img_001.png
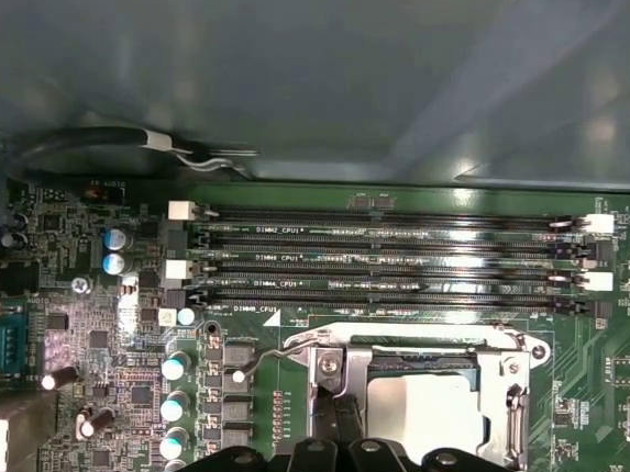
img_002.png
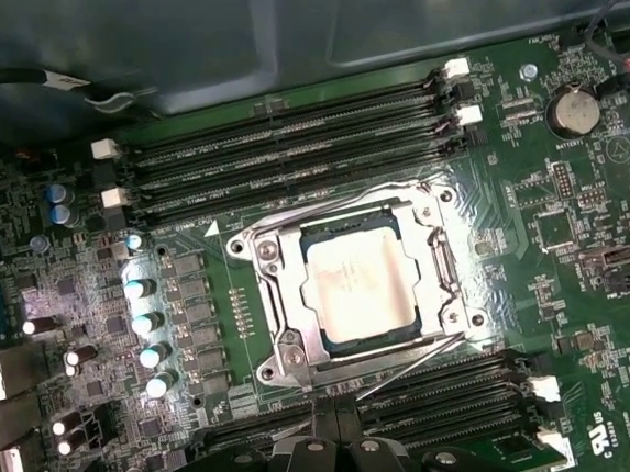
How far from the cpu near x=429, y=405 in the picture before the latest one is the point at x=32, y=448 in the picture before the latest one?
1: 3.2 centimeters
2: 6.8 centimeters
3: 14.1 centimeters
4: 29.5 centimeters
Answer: 3
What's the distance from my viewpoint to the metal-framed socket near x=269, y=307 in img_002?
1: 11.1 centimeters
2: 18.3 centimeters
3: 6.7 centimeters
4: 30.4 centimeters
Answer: 2
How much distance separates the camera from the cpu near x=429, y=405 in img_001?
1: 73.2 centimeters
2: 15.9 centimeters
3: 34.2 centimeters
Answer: 2
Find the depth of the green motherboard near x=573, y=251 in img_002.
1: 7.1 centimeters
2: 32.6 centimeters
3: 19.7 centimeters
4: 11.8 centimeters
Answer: 3
